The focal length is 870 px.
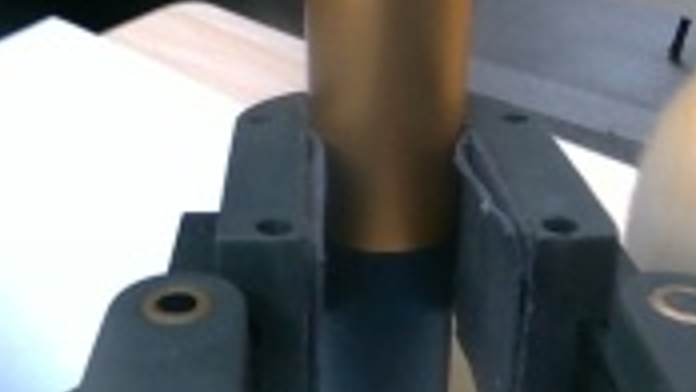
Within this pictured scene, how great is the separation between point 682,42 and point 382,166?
1.94 m

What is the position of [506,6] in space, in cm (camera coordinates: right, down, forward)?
(36.9, -44.9, 203.3)

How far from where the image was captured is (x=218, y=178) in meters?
0.37

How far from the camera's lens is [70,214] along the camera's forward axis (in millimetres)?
362

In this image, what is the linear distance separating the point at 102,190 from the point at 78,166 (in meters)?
0.03

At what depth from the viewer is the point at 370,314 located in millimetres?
85

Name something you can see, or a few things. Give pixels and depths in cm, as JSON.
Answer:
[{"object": "brush", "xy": [386, 38], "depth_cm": 7.3}]

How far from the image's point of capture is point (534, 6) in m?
2.03

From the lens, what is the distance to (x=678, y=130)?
0.11 m

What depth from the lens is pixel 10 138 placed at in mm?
411

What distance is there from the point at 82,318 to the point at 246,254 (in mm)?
267

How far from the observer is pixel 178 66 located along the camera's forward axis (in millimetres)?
500

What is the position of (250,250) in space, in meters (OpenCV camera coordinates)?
(-0.007, 0.004, 0.062)

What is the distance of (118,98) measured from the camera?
0.44 m

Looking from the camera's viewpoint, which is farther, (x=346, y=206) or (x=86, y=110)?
(x=86, y=110)

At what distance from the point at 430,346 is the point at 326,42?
0.03 meters
